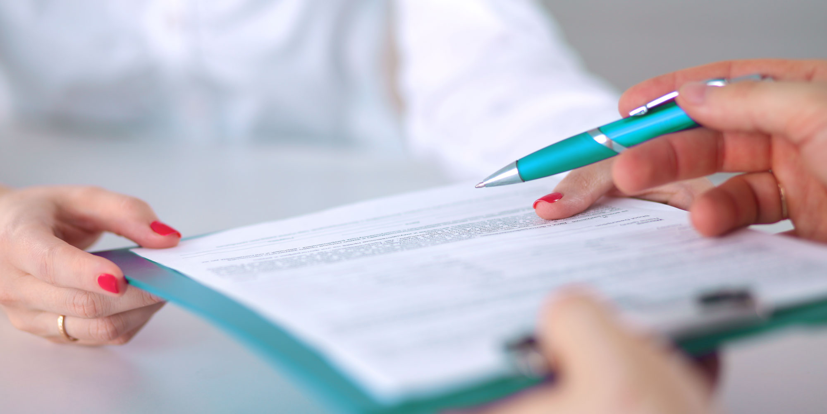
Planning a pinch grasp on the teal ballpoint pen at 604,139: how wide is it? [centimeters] roughly 1.4 centimeters
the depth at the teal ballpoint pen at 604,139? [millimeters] roughly 359 millimeters
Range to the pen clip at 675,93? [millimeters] roughly 356 millimeters
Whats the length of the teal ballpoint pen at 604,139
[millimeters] roughly 139 millimeters
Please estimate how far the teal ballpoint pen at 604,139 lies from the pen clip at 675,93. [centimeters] roughly 3.7 centimeters
